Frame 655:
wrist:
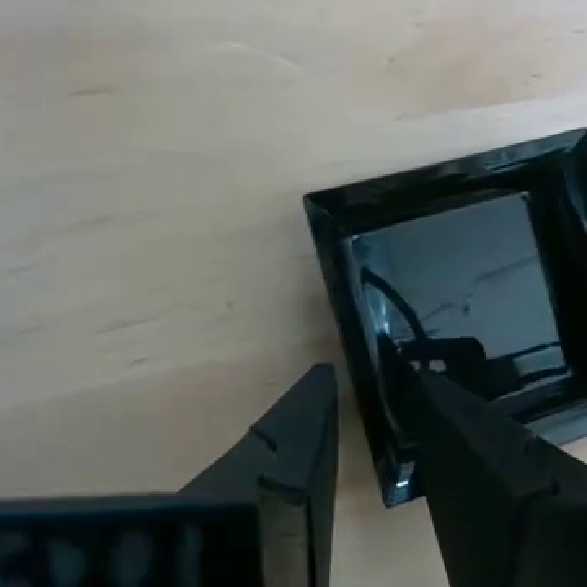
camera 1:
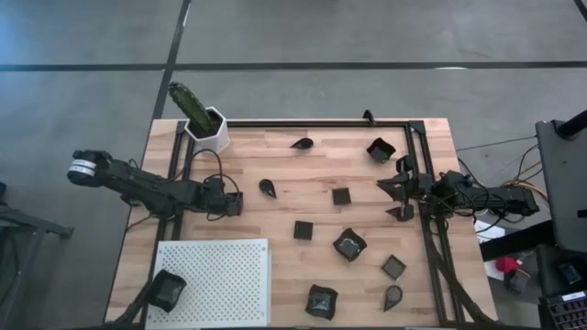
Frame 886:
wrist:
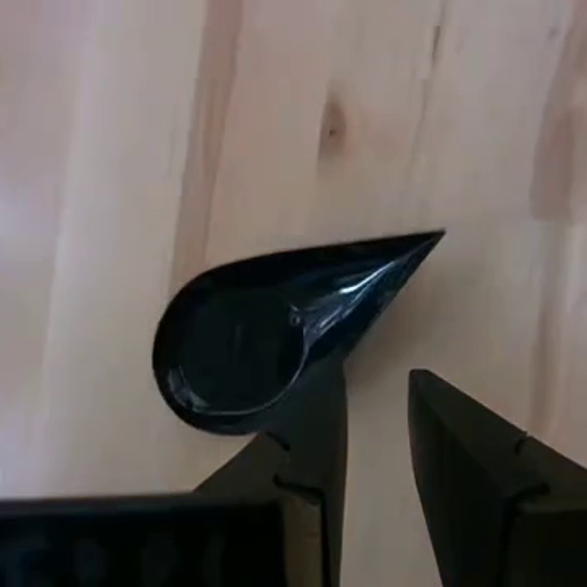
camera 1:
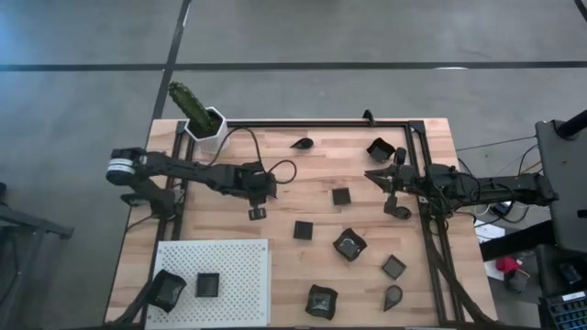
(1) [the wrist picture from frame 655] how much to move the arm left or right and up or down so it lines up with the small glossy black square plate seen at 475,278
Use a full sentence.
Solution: Centering the claw on the small glossy black square plate seen at 475,278 means moving it 0.020 m to the right and 0.020 m up.
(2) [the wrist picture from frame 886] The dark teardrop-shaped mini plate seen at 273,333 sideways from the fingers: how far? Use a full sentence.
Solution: The left-right offset of the dark teardrop-shaped mini plate seen at 273,333 with respect to the end effector is 0.027 m to the left.
